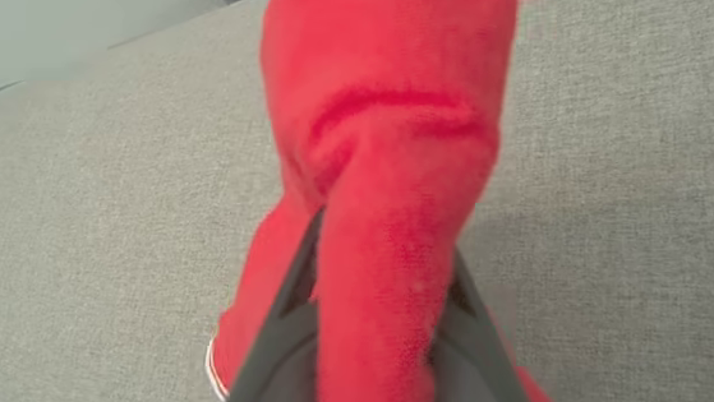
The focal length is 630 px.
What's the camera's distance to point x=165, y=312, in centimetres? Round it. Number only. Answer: 29
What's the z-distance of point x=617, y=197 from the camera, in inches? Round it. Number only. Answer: 8
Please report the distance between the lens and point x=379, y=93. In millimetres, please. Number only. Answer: 84
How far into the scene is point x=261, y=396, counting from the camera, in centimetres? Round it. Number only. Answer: 7
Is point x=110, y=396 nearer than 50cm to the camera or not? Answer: Yep
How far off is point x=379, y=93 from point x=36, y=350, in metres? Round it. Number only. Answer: 0.33
